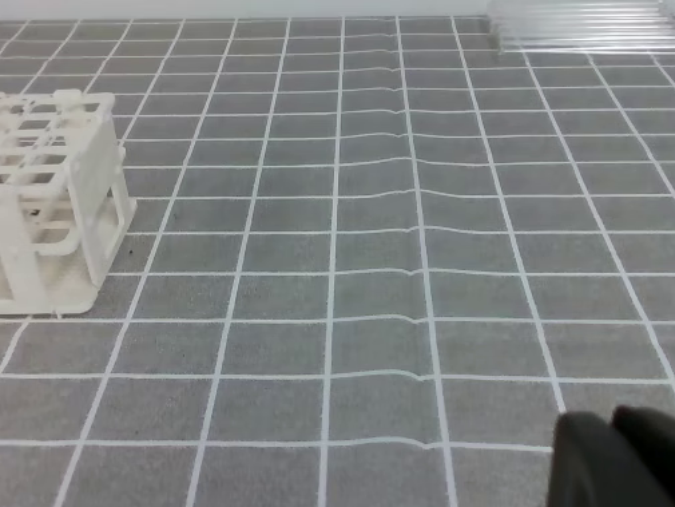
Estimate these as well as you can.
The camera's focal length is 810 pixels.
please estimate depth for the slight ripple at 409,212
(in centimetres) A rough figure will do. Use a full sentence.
The distance from the camera to the slight ripple at 409,212 is 45 cm.
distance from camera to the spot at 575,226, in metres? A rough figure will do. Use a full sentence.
From the lens, the spot at 575,226 is about 0.44 m away.
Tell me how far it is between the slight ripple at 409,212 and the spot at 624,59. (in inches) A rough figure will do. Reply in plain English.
Straight-line distance, the slight ripple at 409,212 to the spot at 624,59: 11 in.
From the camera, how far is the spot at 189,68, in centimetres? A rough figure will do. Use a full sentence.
From the lens, the spot at 189,68 is about 64 cm away.
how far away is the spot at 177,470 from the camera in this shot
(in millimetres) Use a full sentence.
Relative to the camera, the spot at 177,470 sits at a depth of 295 mm.
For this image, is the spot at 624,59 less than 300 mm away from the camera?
no
